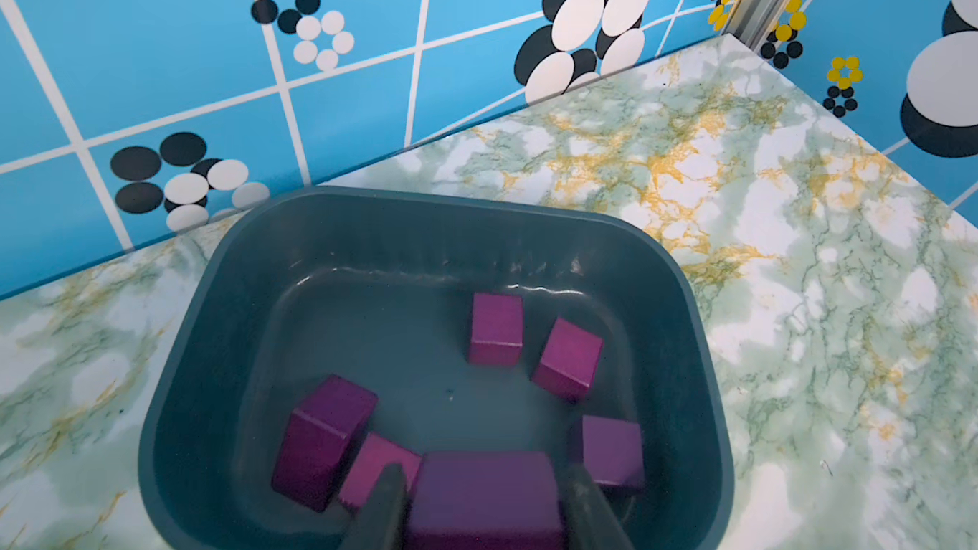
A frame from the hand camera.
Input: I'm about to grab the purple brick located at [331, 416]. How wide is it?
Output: 0.031 meters
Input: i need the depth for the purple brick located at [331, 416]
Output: 0.235 meters
